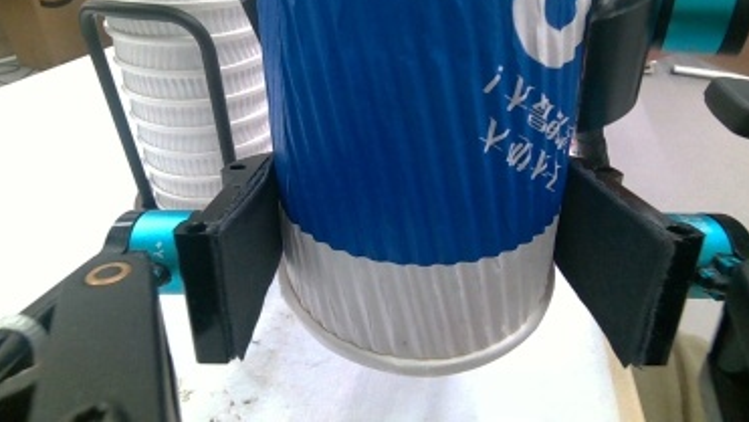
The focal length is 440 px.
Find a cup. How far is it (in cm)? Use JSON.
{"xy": [422, 140], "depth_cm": 6.8}
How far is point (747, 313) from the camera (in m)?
0.060
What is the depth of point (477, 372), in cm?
18.5
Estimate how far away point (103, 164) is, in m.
0.314
